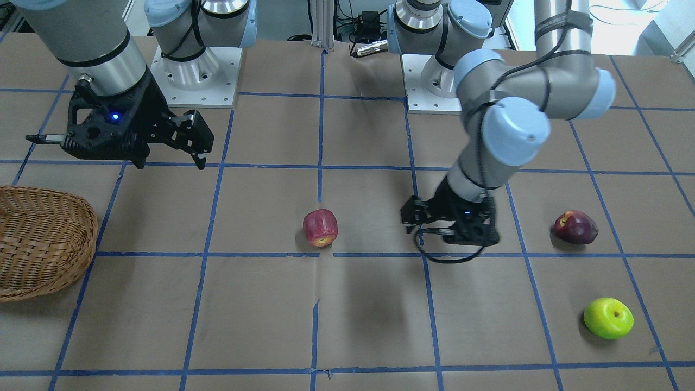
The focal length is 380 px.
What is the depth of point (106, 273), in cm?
80.6
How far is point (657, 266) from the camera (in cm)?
87.5
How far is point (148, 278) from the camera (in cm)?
80.7
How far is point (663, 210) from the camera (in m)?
0.954
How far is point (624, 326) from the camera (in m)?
0.734
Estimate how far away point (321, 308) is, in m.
0.796
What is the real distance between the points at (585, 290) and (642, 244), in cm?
21.1
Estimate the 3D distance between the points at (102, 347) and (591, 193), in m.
1.165
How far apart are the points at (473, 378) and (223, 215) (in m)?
0.643
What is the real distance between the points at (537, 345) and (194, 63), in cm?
106.7
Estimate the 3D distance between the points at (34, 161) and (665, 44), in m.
3.245
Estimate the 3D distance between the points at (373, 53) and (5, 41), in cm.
111.7
